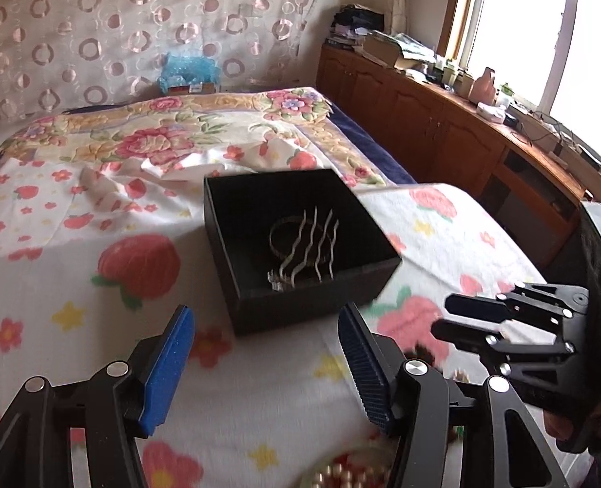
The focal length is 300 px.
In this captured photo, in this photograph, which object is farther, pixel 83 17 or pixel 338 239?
pixel 83 17

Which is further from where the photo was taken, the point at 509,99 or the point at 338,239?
the point at 509,99

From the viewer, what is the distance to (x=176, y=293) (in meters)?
0.225

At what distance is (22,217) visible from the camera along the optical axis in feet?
1.590

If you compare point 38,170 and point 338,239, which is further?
point 38,170

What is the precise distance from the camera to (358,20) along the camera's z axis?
160.9 cm

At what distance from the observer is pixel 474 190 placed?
125.2cm

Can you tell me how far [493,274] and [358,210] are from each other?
21.1 centimetres

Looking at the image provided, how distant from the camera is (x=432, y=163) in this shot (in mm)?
1435

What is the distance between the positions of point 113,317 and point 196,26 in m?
1.963

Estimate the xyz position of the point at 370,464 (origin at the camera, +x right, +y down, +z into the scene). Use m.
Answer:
(0.052, 0.147, 0.157)

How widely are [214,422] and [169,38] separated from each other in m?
2.017

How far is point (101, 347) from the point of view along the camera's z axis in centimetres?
17.5

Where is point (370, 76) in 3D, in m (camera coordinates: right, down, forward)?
(0.462, -1.028, 1.622)

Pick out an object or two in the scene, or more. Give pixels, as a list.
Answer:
- ring-shaped bangle [285, 237]

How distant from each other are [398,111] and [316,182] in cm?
152.2

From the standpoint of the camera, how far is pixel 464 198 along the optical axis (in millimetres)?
432

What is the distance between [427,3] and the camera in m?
1.393
